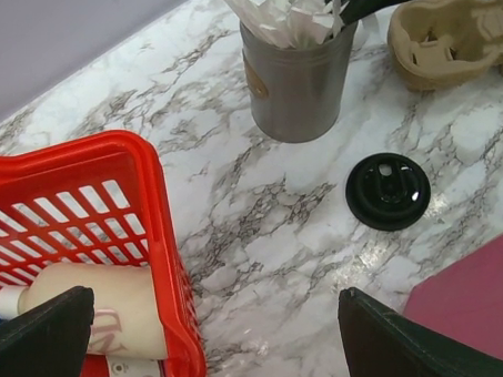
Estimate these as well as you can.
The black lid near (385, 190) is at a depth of 0.464 m.
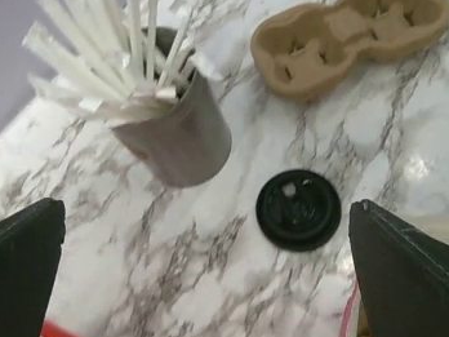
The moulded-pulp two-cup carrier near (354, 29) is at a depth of 0.549 m.
